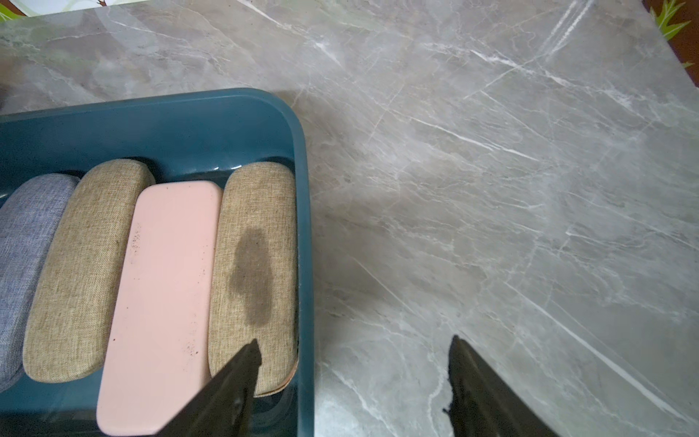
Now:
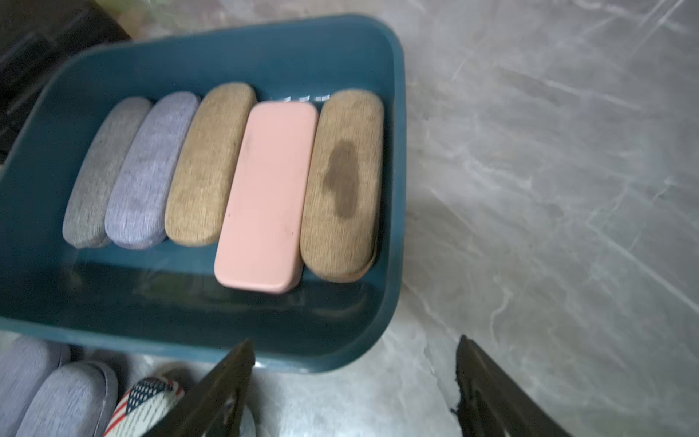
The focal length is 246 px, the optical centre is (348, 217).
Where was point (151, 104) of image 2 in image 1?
[8, 194]
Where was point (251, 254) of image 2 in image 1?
[145, 389]
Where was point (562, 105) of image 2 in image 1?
[474, 160]
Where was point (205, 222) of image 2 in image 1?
[77, 354]
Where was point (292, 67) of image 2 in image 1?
[188, 139]
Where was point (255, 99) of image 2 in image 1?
[148, 178]
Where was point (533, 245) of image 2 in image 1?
[461, 313]
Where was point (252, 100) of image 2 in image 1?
[144, 181]
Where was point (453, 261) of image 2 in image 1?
[386, 343]
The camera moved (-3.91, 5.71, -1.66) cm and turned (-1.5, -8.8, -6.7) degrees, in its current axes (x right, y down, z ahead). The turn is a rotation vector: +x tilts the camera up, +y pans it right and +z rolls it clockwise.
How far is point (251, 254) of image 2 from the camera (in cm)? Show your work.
Same point in image 1: (145, 389)
Lens distortion: small, but non-square pixels can throw off triangulation
Depth ≈ 19.7 cm
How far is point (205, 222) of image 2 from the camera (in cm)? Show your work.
Same point in image 1: (77, 354)
Lens distortion: small, but non-square pixels can throw off triangulation
Depth ≈ 20.9 cm
